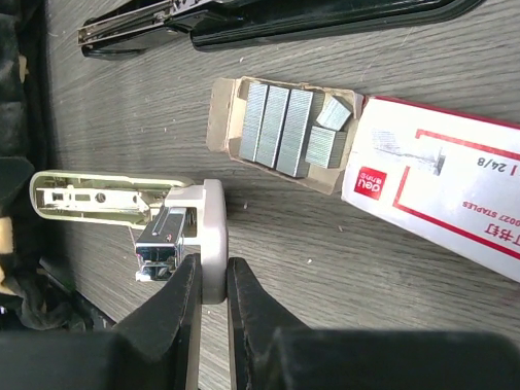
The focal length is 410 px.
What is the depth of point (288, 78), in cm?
18.4
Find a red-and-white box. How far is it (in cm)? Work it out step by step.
Pixel: (465, 181)
Opposite edges: (447, 247), (474, 116)
Size in pixels = sqrt((474 - 447)^2 + (247 - 116)^2) = 134 px
Real size: about 3.9 cm
Depth = focal length * real size / size in pixels = 410 * 3.9 / 134 = 11.9 cm
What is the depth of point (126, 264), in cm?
35.0
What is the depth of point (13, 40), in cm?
44.2
